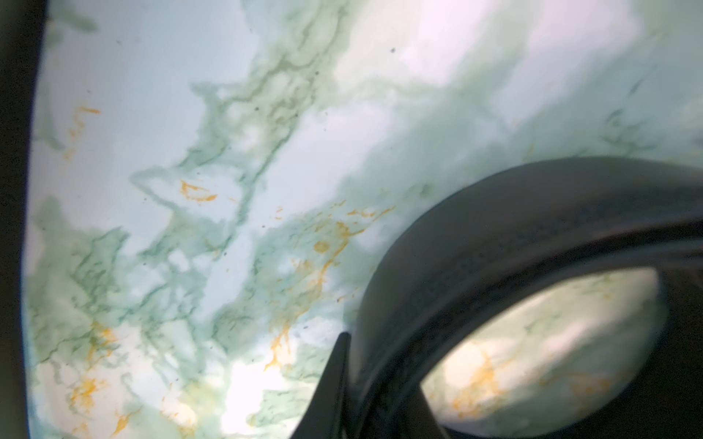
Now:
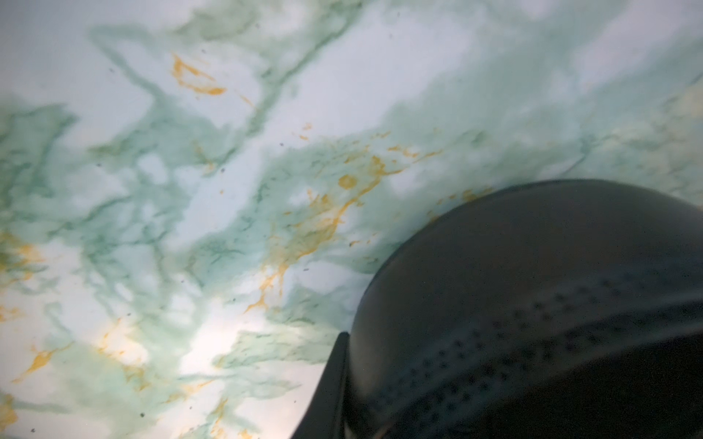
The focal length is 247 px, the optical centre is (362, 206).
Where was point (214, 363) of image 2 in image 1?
[248, 422]
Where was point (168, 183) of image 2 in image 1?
[190, 270]
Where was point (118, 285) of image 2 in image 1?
[167, 355]
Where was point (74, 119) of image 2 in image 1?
[127, 235]
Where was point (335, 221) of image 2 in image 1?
[320, 281]
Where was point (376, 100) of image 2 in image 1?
[326, 178]
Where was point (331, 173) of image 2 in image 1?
[306, 241]
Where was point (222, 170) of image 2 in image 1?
[225, 254]
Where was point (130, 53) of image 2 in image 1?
[155, 186]
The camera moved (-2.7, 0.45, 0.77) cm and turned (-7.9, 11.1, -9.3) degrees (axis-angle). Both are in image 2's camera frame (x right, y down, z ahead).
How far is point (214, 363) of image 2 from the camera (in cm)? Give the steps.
Match in image 1: (248, 422)
Lens distortion: small, but non-square pixels can throw off triangulation
Estimated depth ~ 10.8 cm
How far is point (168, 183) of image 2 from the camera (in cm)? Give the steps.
Match in image 1: (190, 270)
Lens distortion: small
With the camera's turn undone = (190, 270) rotated by (7.9, -11.1, 9.3) degrees = (104, 206)
Shift in x = 104 - 168 = -64 px
Pixels from centre = 104 - 362 = -258 px
Depth = (focal length * move right - pixels from centre * move ahead) / shift = (247 * (-2.7) - (-258) * 0.77) / (-64) = (-666.9 - (-198.66)) / (-64) = -468.24 / (-64) = 7.3 cm
